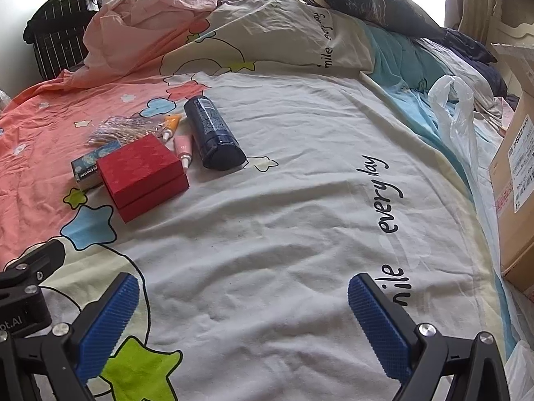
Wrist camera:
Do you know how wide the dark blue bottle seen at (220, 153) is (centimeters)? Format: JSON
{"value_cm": 3.7}
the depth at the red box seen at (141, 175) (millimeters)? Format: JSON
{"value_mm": 197}
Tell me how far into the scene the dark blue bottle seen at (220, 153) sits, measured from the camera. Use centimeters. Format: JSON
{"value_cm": 23.5}
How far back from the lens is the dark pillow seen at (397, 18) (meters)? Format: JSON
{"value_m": 0.413}
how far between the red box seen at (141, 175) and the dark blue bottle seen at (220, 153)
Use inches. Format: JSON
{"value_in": 3.1}
